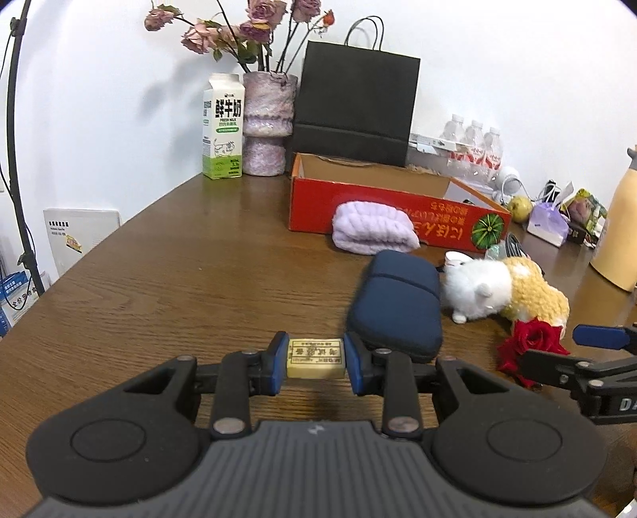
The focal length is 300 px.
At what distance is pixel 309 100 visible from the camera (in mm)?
570

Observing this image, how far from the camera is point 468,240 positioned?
1.289ft

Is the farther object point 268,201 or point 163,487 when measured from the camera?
point 268,201

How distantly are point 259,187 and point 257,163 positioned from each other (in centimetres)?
10.3

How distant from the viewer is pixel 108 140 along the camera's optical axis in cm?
68.3

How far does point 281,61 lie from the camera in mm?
512

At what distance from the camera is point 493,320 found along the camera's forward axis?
0.826 ft

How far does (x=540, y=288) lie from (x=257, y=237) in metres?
0.316

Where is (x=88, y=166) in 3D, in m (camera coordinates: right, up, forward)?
(-0.743, 0.321, 0.715)

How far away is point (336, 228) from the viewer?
330 mm

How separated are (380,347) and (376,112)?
55.6 cm

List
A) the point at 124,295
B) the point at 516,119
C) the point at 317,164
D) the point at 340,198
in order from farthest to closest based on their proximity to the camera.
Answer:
the point at 516,119, the point at 317,164, the point at 340,198, the point at 124,295

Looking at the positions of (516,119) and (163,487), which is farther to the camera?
(516,119)

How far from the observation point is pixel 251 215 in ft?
1.382

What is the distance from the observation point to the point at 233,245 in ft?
1.092

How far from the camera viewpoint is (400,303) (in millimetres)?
216

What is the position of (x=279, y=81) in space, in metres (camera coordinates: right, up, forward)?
(-0.079, 0.388, 0.537)

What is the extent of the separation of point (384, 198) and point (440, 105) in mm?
511

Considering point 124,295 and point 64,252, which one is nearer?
point 124,295

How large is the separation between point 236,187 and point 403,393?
0.539 meters

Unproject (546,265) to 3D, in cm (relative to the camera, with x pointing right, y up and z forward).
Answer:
(40.8, 0.1, 41.3)

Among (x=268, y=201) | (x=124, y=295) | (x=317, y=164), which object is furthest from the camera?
(x=317, y=164)

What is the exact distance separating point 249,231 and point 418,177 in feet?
1.247
